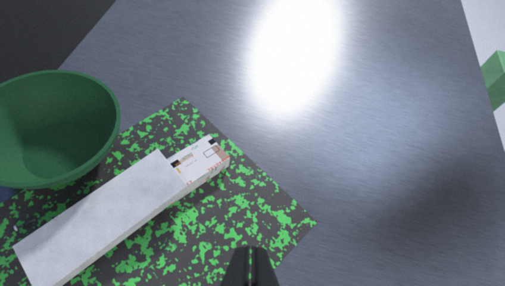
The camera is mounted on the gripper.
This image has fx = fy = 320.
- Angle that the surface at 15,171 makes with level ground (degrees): 54 deg
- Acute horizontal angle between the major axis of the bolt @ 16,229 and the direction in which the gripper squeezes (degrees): 34 deg
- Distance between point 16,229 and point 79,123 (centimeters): 15.3 cm
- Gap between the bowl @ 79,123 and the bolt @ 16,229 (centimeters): 3.6 cm
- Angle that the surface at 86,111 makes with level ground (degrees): 54 deg
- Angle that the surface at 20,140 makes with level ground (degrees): 51 deg
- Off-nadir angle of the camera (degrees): 35 deg
